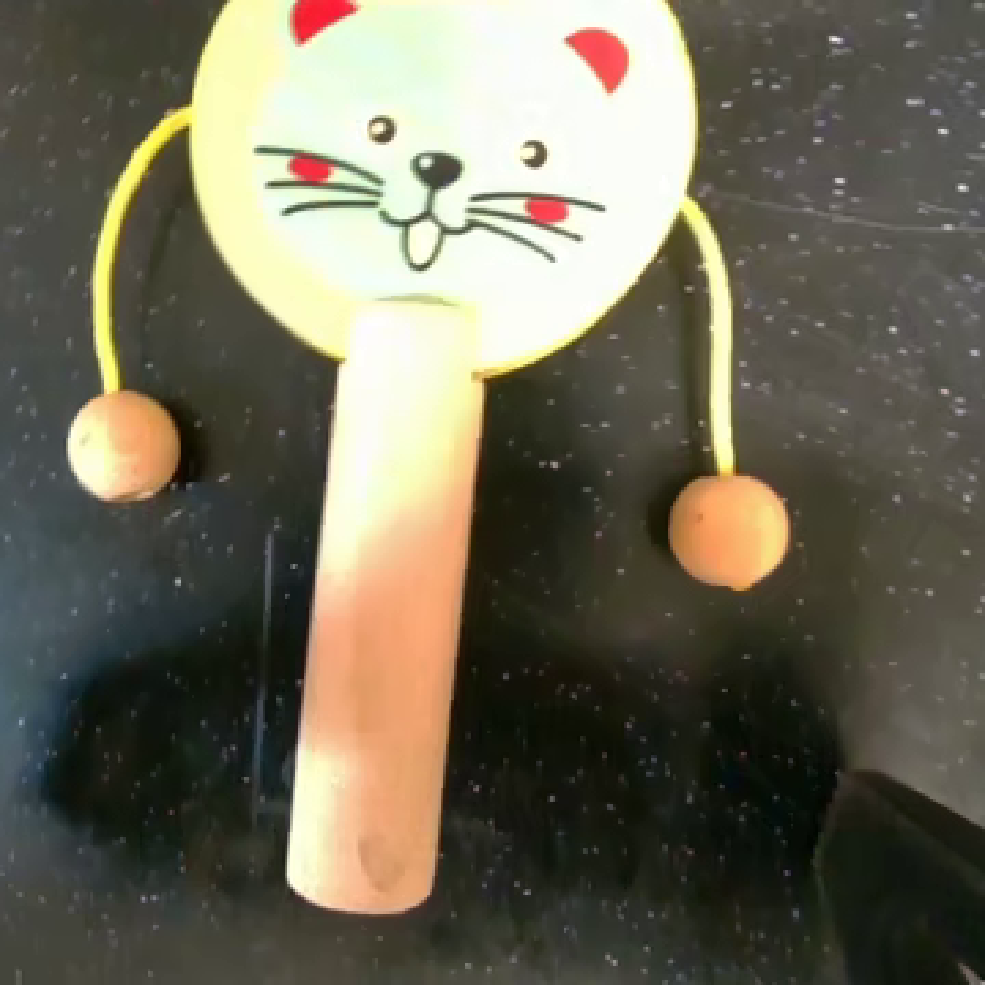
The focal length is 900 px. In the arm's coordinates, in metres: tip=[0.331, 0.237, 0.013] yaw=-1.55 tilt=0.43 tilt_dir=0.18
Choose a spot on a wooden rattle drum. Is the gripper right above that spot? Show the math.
Wooden rattle drum: at (400, 548)
Spot straight below the gripper: (397, 775)
Gap right in the picture ≈ 0.001 m
Gap up in the picture ≈ 0.027 m
Picture right, in the arm's axes = (cos(yaw), sin(yaw)) = (cos(-1.55), sin(-1.55)) = (0.021, -1.000)
Picture up, in the arm's axes = (-sin(yaw), cos(yaw)) = (1.000, 0.021)
Move = gap right * picture right + gap up * picture up = 0.001 * (0.021, -1.000) + 0.027 * (1.000, 0.021) = (0.027, 0.000) m
Goal = tip + move = (0.331, 0.237) + (0.027, 0.000) = (0.358, 0.237) m
Length of the move = sqrt(0.027^2 + 0.000^2) = 0.027 m
Lined up (within 0.02 m)? 0.027 >= 0.02, so no
